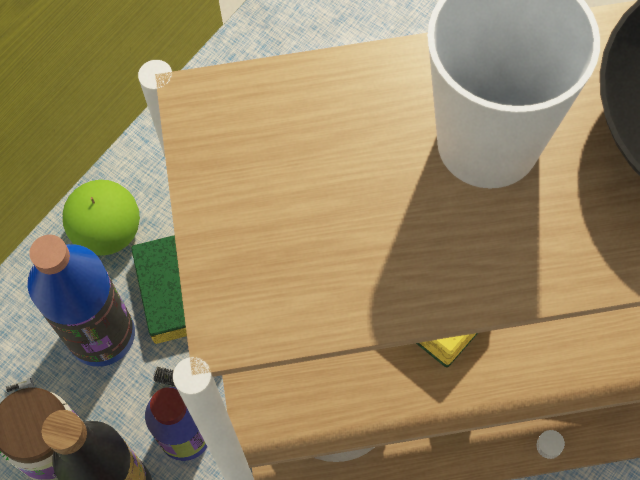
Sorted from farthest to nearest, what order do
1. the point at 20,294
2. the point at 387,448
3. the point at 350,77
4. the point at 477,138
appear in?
the point at 20,294
the point at 387,448
the point at 350,77
the point at 477,138

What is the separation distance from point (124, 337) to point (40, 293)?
140 millimetres

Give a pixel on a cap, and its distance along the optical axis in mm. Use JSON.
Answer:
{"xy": [550, 444], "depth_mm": 1019}

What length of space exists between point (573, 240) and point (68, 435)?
1.364 ft

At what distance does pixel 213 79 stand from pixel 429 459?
509 mm

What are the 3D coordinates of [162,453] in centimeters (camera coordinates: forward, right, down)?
(104.7, -14.9, 20.2)

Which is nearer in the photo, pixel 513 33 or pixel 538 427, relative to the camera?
pixel 513 33

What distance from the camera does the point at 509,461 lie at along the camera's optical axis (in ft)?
3.371

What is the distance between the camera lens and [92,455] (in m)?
0.864

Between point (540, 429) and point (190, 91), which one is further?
point (540, 429)

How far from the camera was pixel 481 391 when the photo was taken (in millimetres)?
814

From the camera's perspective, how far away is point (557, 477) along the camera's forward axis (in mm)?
1029

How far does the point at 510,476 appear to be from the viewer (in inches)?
40.24

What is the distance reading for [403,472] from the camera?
102.6 cm

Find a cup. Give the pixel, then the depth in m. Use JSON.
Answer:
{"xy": [505, 72], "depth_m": 0.614}

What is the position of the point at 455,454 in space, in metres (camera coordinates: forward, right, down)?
(1.031, 0.126, 0.200)

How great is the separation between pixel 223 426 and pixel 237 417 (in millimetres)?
155

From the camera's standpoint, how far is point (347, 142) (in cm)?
63.3

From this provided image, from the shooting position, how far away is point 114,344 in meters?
1.048
